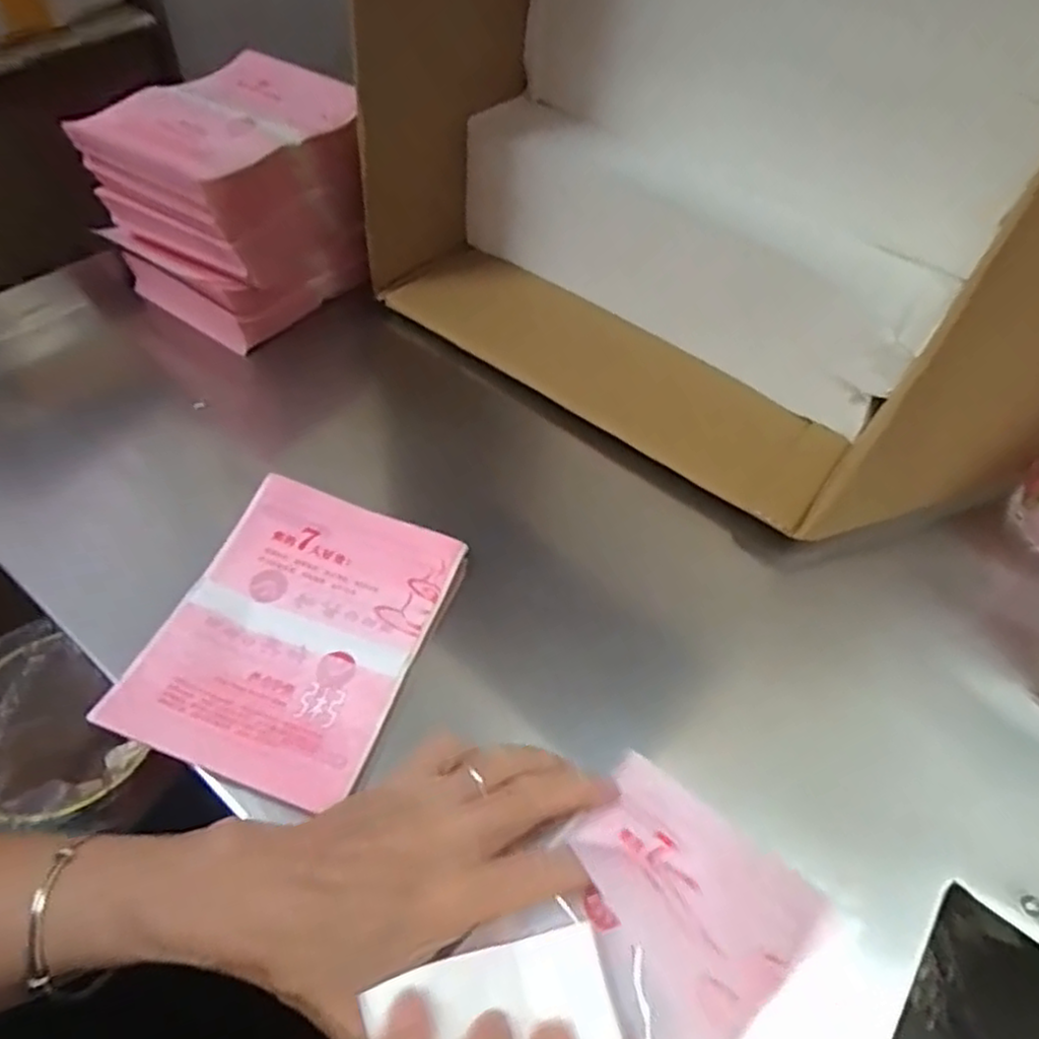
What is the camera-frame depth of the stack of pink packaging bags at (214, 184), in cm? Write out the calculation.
Edge pixels: (101, 235), (358, 139)
Physical span across the line of sight ≈ 20.2 cm
Span in pixels = sqrt((358 - 101)^2 + (235 - 139)^2) = 274 px
Focal length ≈ 720 px
Distance = focal length * physical span / span in pixels = 720 * 20.2 / 274 = 53.1 cm
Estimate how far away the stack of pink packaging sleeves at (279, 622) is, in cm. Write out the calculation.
Edge pixels: (348, 502), (209, 773)
Physical span across the line of sight ≈ 15.8 cm
Span in pixels = sqrt((348 - 209)^2 + (773 - 502)^2) = 305 px
Distance = focal length * physical span / span in pixels = 720 * 15.8 / 305 = 37.3 cm
